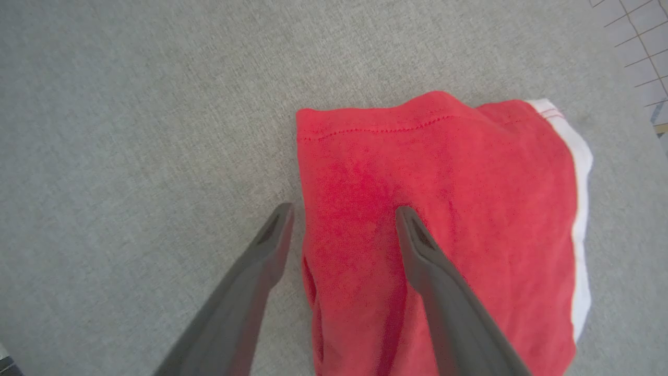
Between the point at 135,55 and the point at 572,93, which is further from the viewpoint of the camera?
the point at 572,93

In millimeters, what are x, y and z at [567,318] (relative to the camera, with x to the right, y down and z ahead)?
(102, 58, 109)

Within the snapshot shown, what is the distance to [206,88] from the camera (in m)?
0.133

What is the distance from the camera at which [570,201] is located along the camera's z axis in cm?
11.1

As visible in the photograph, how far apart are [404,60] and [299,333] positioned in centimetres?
16.2

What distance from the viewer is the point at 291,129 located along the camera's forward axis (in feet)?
0.449

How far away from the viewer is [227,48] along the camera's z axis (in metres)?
0.135

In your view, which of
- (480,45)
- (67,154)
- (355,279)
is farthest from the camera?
(480,45)

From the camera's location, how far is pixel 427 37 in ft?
0.497

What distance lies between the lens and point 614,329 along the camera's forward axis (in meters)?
0.164

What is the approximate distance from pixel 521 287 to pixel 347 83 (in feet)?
0.413

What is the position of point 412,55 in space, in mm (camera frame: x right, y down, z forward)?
(45, -76, 149)

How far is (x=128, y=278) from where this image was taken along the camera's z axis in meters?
0.131

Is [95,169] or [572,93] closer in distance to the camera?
[95,169]

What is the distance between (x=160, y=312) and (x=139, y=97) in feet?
0.368

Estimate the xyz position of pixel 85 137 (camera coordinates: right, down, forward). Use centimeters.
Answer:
(-13.0, -2.5, 12.9)

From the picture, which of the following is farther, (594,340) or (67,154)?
(594,340)

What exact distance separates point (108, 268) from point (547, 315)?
211 millimetres

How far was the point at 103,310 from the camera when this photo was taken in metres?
0.131

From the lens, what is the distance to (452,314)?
63 mm

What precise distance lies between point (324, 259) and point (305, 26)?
0.123 meters

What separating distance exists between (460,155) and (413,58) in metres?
0.074

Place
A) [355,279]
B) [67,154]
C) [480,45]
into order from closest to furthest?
1. [355,279]
2. [67,154]
3. [480,45]
